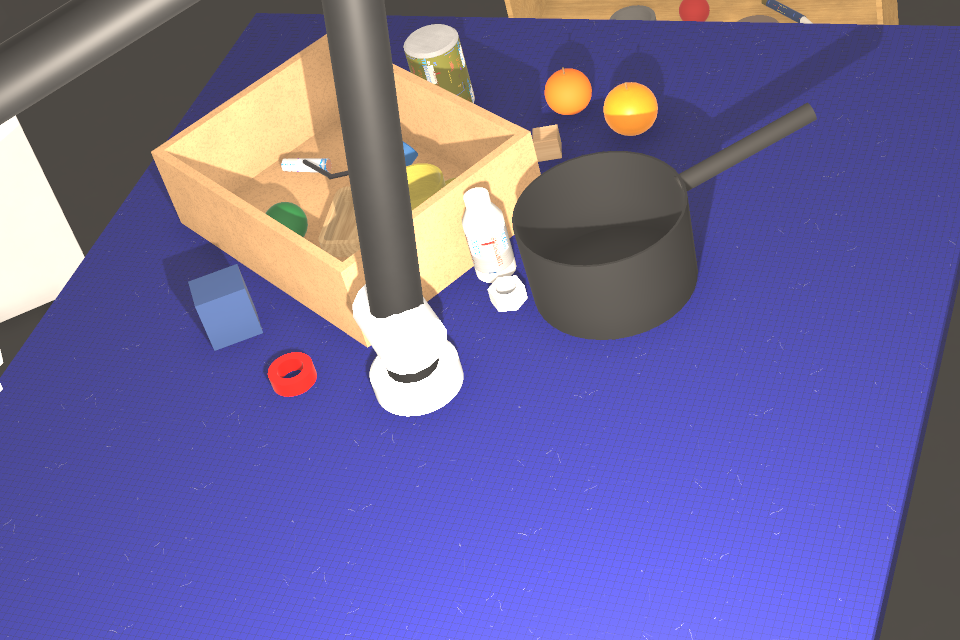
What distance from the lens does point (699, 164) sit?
198.6cm

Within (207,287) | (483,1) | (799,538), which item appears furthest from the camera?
(483,1)

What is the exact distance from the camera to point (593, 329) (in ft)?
6.487

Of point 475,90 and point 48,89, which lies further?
point 475,90

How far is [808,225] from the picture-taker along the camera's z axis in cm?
205.2

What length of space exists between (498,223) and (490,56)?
1.547 feet

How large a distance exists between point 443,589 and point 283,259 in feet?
1.688

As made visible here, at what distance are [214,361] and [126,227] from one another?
328 millimetres

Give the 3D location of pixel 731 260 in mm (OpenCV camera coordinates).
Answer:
(292, -69, 2036)

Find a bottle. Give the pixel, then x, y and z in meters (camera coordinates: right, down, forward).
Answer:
(487,236), at (0.009, -0.097, 2.048)

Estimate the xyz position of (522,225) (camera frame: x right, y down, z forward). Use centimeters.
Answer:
(4.9, -10.9, 202.6)

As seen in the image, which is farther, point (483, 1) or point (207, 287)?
point (483, 1)

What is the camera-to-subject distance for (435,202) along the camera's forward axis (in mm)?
2037

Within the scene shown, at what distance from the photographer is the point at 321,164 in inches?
91.02

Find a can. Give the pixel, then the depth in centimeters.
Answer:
(439, 59), 228.7 centimeters

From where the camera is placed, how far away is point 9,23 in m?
4.414

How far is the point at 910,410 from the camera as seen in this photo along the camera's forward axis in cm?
181.3

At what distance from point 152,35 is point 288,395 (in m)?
2.396

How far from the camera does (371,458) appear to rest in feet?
6.328
